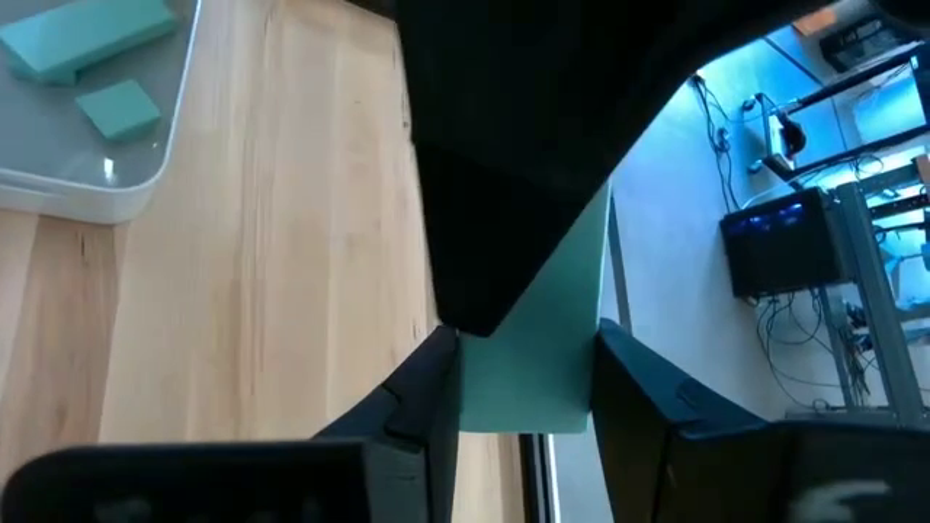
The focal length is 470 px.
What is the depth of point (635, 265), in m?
2.099
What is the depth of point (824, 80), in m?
4.256
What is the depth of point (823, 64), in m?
4.447
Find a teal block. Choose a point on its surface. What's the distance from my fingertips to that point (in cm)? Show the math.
Where the fingertips would meet: pixel (520, 341), depth: about 10.9 cm
Teal block: pixel (121, 109), depth: about 30.5 cm
Ahead = object depth - fingertip depth = 30.5 - 10.9 = 19.6 cm
Right of the fingertips: about -24.2 cm
Down from the fingertips: about -11.8 cm
Straight-line distance = sqrt(ahead^2 + right^2 + down^2) = sqrt(19.6^2 + (-24.2)^2 + (-11.8)^2) = 33.3 cm
